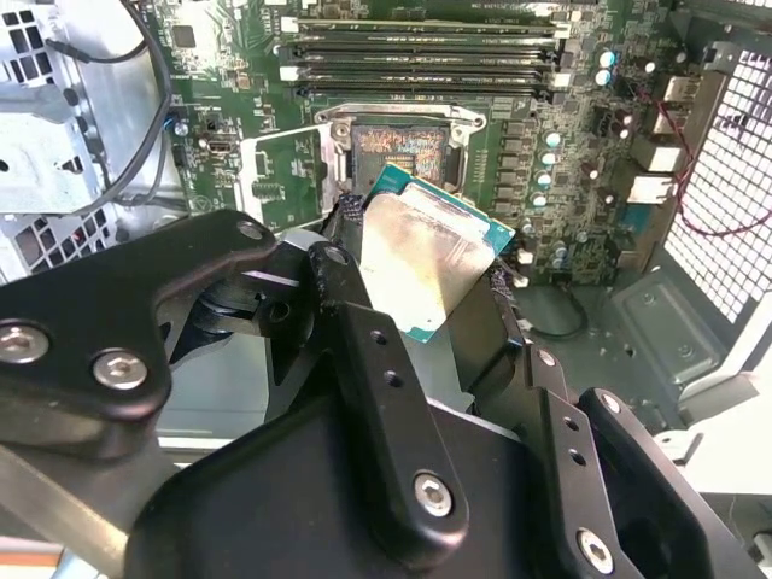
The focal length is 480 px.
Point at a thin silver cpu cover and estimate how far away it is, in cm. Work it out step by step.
Position in the image: (430, 244)
Edges: (364, 225), (470, 288)
Apparent span = √((470 - 364)² + (288 - 225)²) = 123 px
Real span ≈ 3.8 cm
Distance from the camera = focal length · real span / apparent span = 480 · 3.8 / 123 = 14.8 cm
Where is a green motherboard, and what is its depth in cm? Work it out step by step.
Position in the image: (504, 101)
Edges: (174, 141), (631, 141)
Apparent span = 631 - 174 = 457 px
Real span ≈ 28.1 cm
Distance from the camera = focal length · real span / apparent span = 480 · 28.1 / 457 = 29.5 cm
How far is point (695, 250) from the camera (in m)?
0.261
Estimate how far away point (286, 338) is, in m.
0.109
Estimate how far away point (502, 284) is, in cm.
14.6
